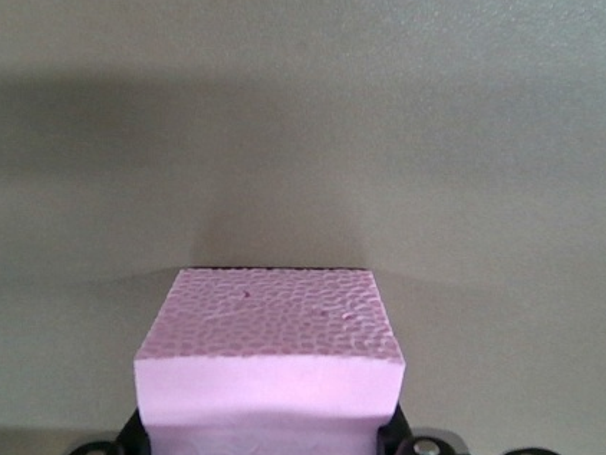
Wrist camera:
Q1. Where along the depth axis is the surface at column 577, row 205, counting from the camera in cm?
A1. 17 cm

Q2. distance from camera to the surface at column 0, row 2 in cm?
A2. 15 cm

Q3. I want to know how far the surface at column 540, row 330 is from the camera. Give it in cm.
A3. 19 cm

Q4. What's the camera's distance to the surface at column 365, row 376 in cm?
A4. 12 cm

Q5. camera to the surface at column 399, row 335 distance pls
Give it in cm.
A5. 19 cm

Q6. distance camera the surface at column 590, row 184
Give it in cm.
A6. 17 cm

Q7. What's the camera's distance to the surface at column 104, row 131 in cm?
A7. 17 cm

